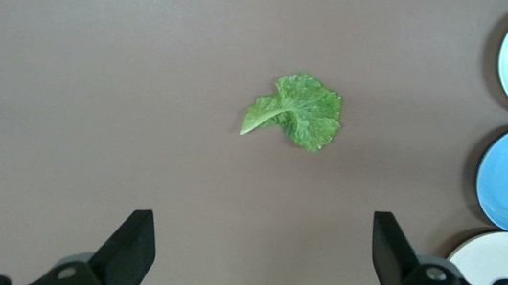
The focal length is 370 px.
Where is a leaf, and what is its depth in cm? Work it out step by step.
Location: (304, 107)
Endpoints: (256, 99), (338, 119)
Apparent size = √((338 - 256)² + (119 - 99)²) = 84 px
True size ≈ 14.3 cm
Distance from the camera = focal length × true size / apparent size = 370 × 14.3 / 84 = 63.0 cm
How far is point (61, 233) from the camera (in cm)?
63.0
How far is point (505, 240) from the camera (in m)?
0.668
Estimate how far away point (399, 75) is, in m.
0.629
